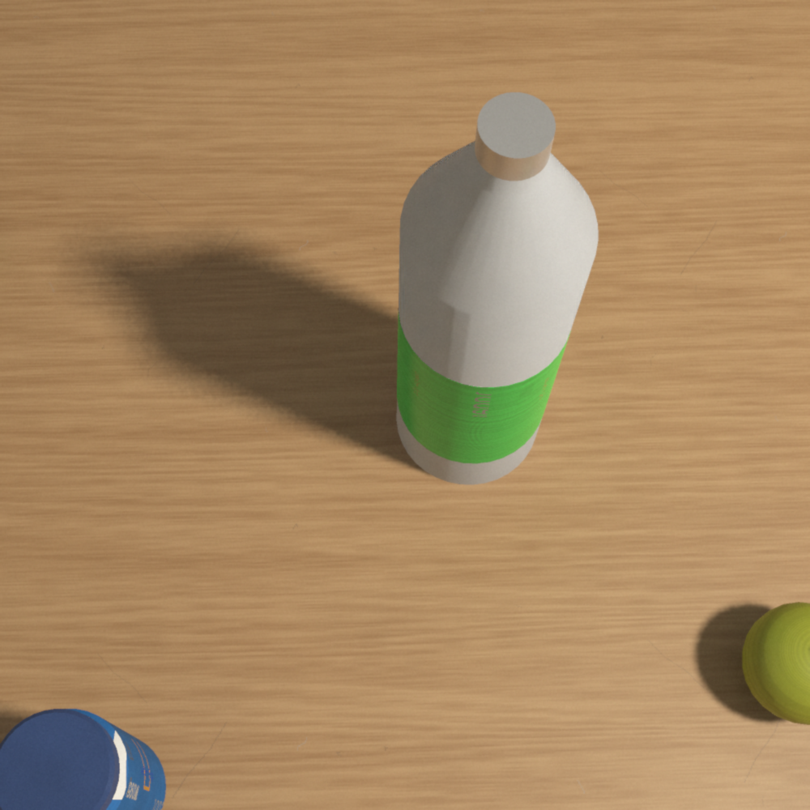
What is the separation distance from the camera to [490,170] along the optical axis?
469 millimetres

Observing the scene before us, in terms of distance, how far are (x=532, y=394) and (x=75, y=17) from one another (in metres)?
0.470

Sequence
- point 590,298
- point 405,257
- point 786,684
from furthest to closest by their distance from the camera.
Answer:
point 590,298 → point 786,684 → point 405,257

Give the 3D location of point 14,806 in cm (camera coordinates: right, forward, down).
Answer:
(-17.5, 54.0, 18.0)

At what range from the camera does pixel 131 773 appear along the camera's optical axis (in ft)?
1.879

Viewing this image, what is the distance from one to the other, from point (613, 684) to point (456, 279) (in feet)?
0.970

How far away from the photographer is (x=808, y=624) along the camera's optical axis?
0.647m

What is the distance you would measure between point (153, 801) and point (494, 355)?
29.8 centimetres

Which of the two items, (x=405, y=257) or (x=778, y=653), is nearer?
(x=405, y=257)

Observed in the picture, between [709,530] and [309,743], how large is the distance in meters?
0.267

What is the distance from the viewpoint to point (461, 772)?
0.672m

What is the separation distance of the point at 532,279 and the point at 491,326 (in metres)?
0.031

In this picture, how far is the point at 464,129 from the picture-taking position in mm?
829

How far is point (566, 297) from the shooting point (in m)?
0.523

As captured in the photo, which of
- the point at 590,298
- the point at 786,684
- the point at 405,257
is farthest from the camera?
the point at 590,298

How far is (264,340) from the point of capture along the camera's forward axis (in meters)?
0.768

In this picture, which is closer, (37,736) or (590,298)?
(37,736)

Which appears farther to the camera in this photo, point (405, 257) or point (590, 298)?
point (590, 298)

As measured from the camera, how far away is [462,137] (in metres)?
0.826

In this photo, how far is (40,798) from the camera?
54.2 centimetres

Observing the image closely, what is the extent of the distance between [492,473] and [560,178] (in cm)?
26.2

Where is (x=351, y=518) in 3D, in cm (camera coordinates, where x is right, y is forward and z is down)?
(-3.2, 72.5, 6.8)

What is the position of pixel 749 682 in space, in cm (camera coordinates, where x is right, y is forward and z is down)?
(18.9, 66.3, 15.2)
